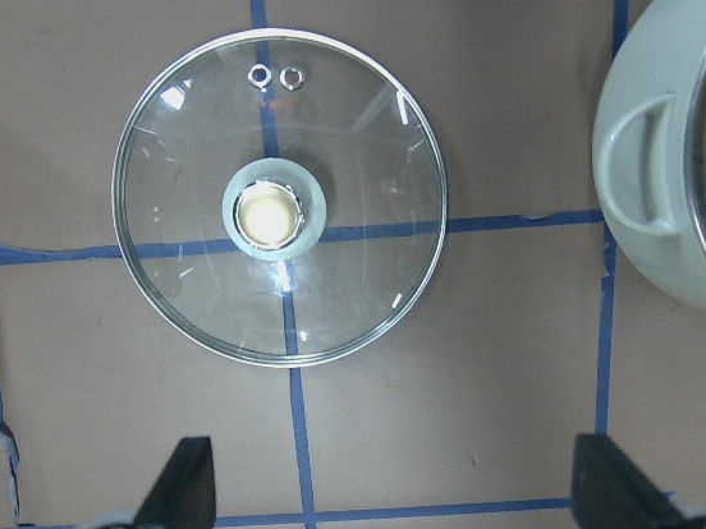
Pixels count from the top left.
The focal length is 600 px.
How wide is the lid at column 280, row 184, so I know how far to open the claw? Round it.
24 centimetres wide.
